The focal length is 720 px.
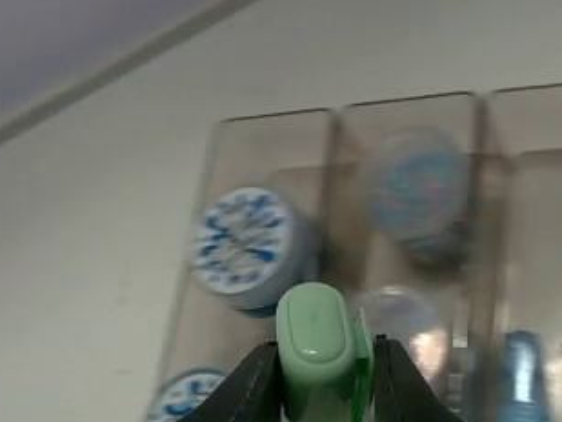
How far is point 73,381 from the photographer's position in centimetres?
47.2

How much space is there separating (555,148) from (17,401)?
1.235 ft

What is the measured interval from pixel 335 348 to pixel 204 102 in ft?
1.322

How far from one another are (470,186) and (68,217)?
0.315 meters

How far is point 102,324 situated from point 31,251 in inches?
3.95

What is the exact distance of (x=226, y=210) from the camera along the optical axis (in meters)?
0.373

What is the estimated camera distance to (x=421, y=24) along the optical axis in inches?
17.89

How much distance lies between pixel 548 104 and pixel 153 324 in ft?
0.887

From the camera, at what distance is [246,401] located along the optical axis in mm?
108

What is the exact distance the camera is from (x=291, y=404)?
0.138 metres

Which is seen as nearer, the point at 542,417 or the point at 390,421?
the point at 390,421

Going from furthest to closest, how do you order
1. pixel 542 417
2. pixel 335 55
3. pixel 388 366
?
pixel 335 55, pixel 542 417, pixel 388 366

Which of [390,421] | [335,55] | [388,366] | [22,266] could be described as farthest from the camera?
[22,266]

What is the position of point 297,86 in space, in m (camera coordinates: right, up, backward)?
(0.012, 0.082, -0.484)

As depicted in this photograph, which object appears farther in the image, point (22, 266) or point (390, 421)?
point (22, 266)

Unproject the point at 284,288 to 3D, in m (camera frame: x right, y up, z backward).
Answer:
(0.002, -0.038, -0.355)

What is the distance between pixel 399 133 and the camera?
360mm

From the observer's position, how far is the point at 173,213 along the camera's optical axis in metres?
0.490

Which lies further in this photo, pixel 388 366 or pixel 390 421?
pixel 388 366

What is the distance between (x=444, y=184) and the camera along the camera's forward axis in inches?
13.41

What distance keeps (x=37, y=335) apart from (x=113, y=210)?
0.100 metres

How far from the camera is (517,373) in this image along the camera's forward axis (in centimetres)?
32.2

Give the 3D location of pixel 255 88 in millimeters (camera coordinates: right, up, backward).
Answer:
(-16, 83, -501)
